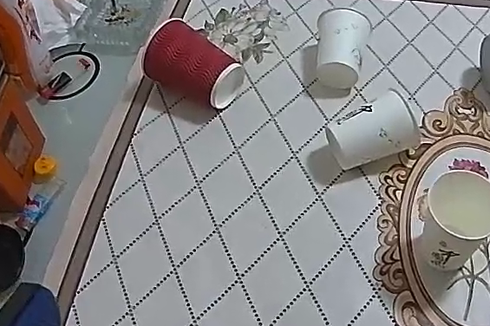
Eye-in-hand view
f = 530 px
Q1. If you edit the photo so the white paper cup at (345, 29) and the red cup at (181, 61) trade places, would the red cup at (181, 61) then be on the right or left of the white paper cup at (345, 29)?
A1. Right.

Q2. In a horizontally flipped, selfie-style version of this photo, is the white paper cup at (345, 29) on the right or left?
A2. Left.

